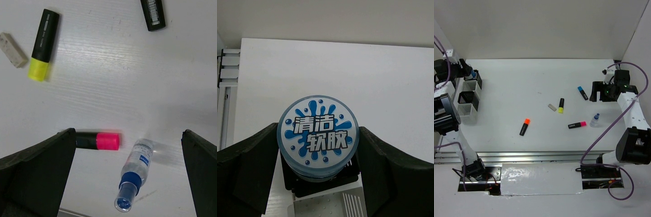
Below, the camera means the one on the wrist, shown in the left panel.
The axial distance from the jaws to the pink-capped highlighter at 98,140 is 7.5 cm.
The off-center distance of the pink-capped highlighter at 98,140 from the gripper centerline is 5.1 cm to the left.
